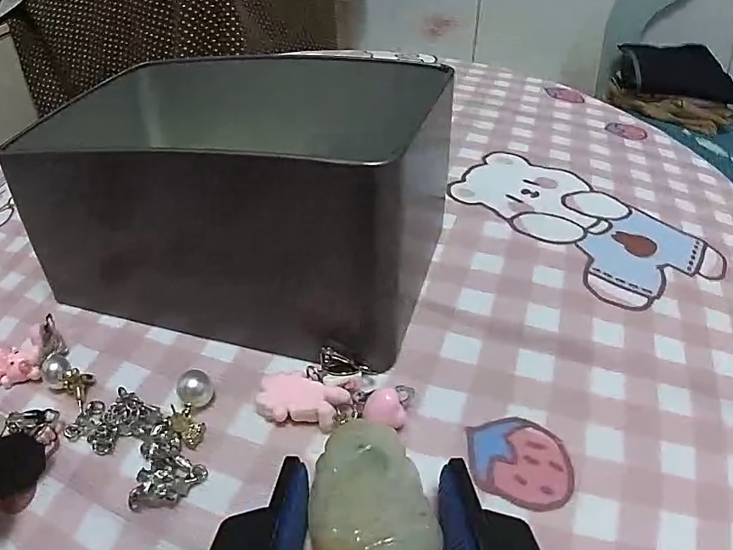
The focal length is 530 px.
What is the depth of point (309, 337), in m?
0.15
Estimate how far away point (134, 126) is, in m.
0.21
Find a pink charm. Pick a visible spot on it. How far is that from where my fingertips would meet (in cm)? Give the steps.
Where the fingertips would meet: pixel (372, 488), depth ≈ 12.9 cm
Pink charm: pixel (285, 398), depth ≈ 14.4 cm
Forward = object depth - fingertip depth = 14.4 - 12.9 = 1.5 cm
Right of the fingertips ≈ -2.4 cm
Down from the fingertips ≈ -2.1 cm
Total distance = √(forward² + right² + down²) = √(1.5² + (-2.4)² + (-2.1)²) = 3.5 cm
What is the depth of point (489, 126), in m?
0.30
